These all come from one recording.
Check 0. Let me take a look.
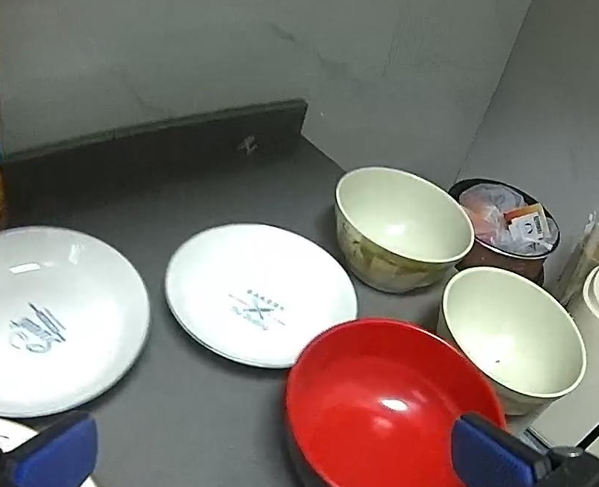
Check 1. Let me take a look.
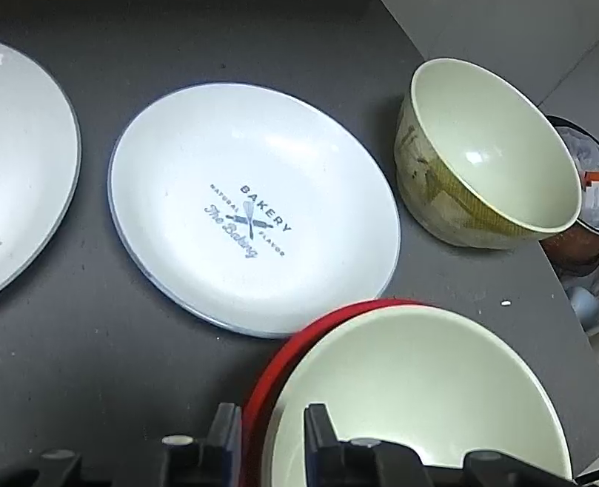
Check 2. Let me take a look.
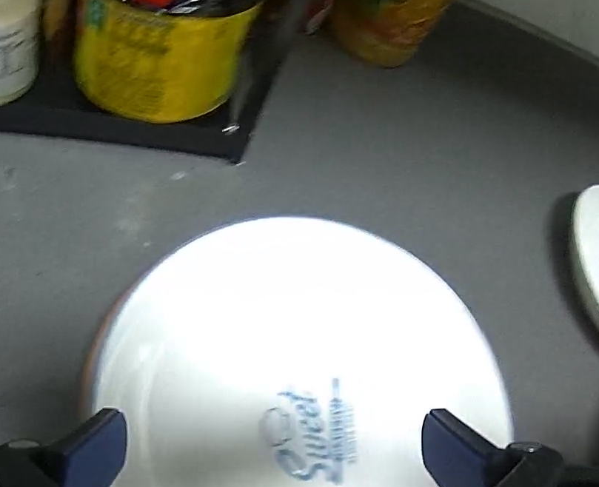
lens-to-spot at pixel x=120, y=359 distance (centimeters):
22.5
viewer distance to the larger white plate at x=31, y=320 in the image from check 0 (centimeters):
43.0
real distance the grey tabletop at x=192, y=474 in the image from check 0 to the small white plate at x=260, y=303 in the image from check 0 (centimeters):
18.1
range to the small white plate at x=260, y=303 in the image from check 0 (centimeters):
50.7
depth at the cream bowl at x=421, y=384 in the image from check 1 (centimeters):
24.5
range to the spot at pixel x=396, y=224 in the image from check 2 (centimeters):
35.9
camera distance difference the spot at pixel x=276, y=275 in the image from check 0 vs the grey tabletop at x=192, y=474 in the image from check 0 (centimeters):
16.3
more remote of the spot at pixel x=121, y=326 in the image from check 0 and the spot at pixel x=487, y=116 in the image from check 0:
spot at pixel x=487, y=116 in the image from check 0
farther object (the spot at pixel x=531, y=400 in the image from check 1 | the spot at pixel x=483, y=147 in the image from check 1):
spot at pixel x=483, y=147 in the image from check 1
